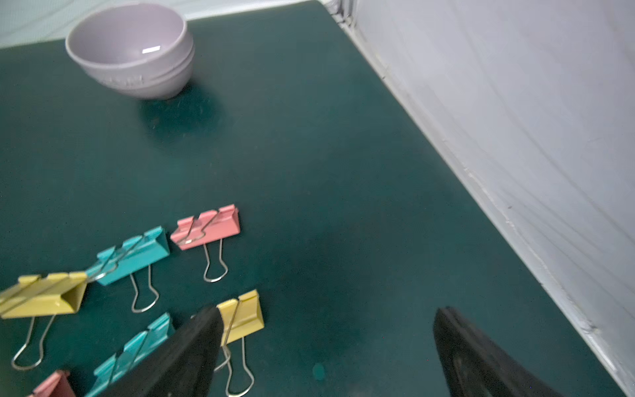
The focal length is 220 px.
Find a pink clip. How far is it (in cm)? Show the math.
Location: (217, 225)
Endpoints: (201, 213), (209, 242)
Span in pixels = √((209 - 201)² + (242 - 213)²) = 30 px
True span ≈ 2.9 cm
Depth = focal length · true span / span in pixels = 220 · 2.9 / 30 = 21.3 cm
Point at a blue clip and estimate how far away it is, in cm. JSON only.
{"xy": [146, 341], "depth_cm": 17.0}
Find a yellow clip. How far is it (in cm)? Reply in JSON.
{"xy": [248, 323], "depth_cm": 17.9}
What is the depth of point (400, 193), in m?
0.26
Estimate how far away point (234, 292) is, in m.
0.20
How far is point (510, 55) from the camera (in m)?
0.21
